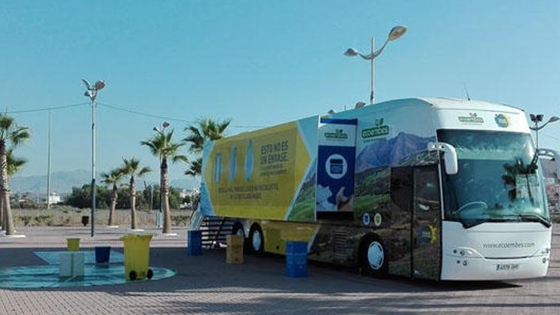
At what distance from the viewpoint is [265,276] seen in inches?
598

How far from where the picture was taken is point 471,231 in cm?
1233

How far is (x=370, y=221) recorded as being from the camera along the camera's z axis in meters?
14.6

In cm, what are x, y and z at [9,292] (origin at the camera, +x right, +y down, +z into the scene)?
(-493, 246, 1248)

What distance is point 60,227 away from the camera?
4788 centimetres

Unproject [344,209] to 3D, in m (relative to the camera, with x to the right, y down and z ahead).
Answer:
(1.48, 1.19, 15.55)

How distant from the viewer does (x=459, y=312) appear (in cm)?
1047

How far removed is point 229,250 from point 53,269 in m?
4.45

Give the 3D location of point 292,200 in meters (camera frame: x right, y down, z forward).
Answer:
(0.30, 1.07, 16.80)

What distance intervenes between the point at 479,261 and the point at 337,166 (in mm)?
4381

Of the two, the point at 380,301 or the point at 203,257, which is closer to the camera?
the point at 380,301

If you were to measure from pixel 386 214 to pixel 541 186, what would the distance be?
10.2 feet

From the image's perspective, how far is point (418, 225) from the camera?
42.8 ft

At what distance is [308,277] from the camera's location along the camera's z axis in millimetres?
15145

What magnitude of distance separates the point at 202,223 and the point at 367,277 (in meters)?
10.2

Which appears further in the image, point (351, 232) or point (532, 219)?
point (351, 232)

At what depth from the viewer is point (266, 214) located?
1852 cm

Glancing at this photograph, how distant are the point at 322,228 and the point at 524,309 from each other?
635cm

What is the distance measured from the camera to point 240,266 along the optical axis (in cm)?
1754

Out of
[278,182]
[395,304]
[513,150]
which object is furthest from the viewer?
[278,182]

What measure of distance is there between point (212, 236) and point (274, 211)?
18.4ft

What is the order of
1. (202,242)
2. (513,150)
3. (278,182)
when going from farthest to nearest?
(202,242) > (278,182) > (513,150)
